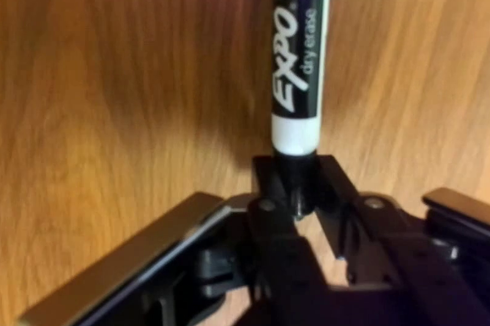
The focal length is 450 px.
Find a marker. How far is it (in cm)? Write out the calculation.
Position in the image: (299, 74)
Opposite edges: (272, 64), (323, 66)
Apparent span = sqrt((323 - 272)**2 + (66 - 64)**2) = 51 px
True span ~ 1.6 cm
Depth = focal length * true span / apparent span = 450 * 1.6 / 51 = 14.1 cm
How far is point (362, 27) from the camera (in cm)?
16.5
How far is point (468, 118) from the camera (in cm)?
17.9
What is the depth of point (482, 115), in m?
0.18
